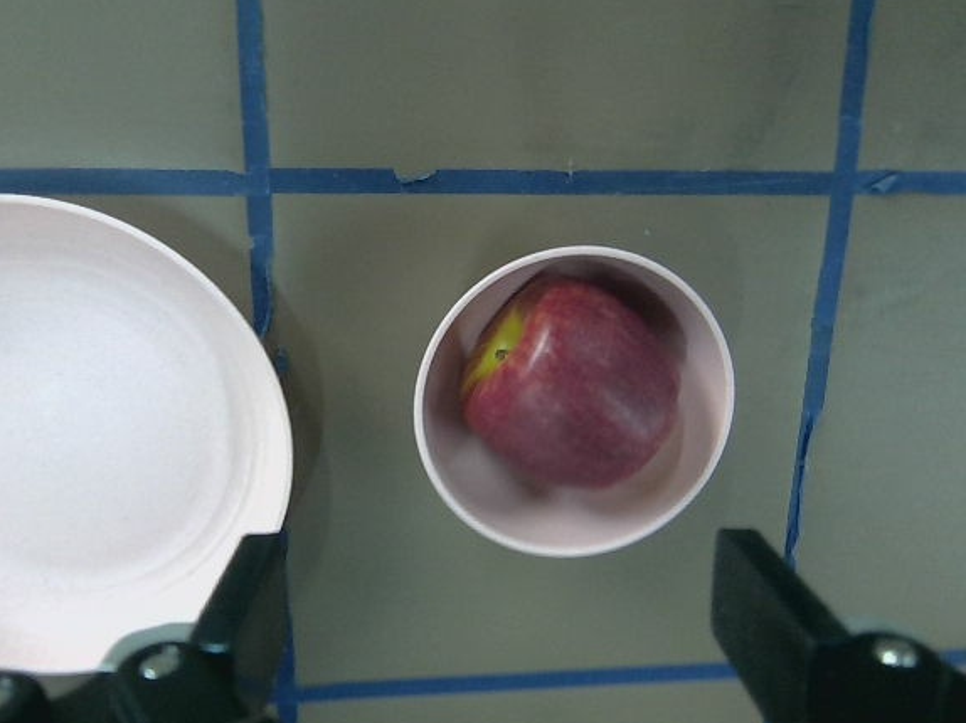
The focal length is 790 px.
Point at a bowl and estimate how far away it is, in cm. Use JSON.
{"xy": [546, 522], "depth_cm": 31.5}
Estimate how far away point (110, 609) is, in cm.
33.9
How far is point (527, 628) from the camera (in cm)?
37.2
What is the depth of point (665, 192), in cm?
32.6
